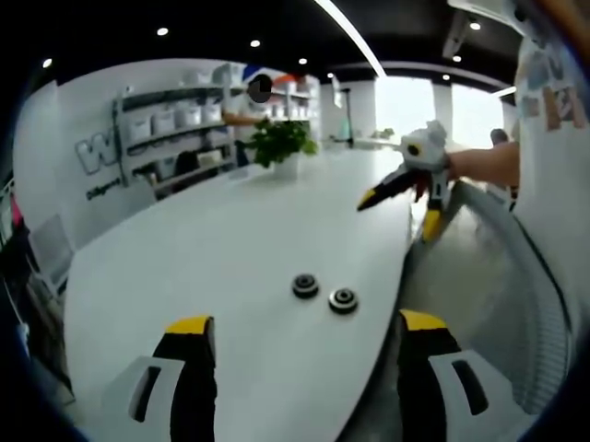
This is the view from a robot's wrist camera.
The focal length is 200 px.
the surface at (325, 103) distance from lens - 4400 millimetres
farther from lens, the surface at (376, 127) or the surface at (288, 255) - The surface at (376, 127)
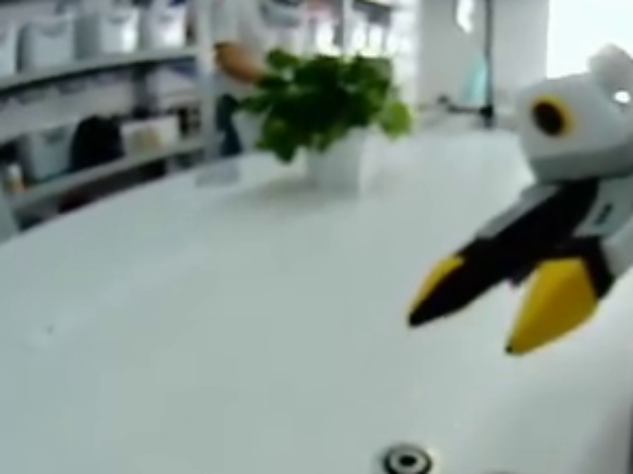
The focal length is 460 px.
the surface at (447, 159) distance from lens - 1211 millimetres
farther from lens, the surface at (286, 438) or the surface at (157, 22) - The surface at (157, 22)
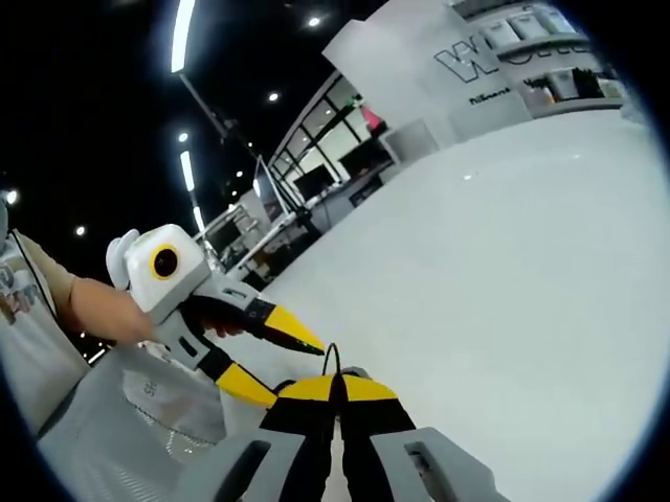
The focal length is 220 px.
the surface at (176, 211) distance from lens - 2988 millimetres
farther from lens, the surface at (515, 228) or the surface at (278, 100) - The surface at (278, 100)
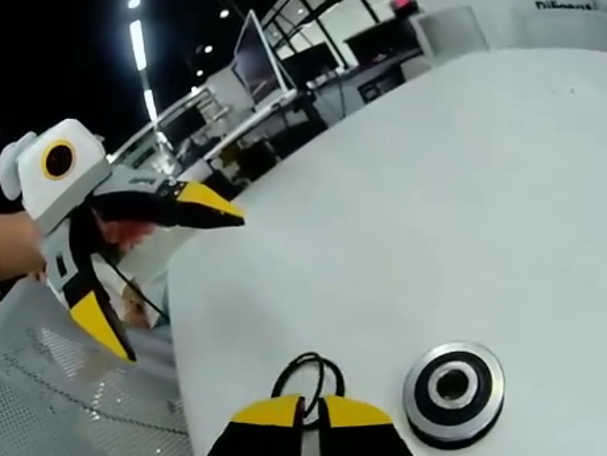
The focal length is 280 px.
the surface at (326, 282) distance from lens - 203 millimetres
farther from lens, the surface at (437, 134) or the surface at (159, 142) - The surface at (159, 142)
